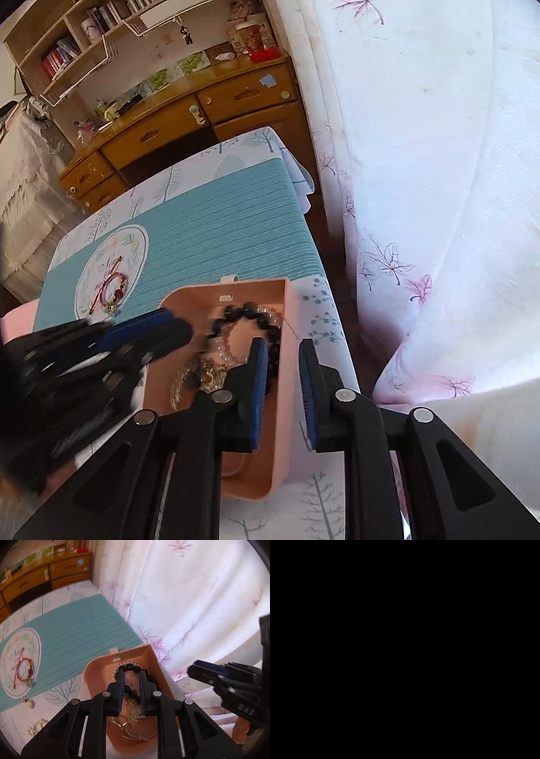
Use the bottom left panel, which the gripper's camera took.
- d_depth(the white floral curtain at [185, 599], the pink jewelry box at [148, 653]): 0.033 m
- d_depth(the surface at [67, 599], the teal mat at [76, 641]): 0.060 m
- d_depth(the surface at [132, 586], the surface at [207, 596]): 0.208 m
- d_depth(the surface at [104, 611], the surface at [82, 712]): 0.221 m
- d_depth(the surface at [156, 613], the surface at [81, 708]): 0.262 m
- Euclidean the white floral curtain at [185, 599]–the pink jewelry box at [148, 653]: 0.188 m
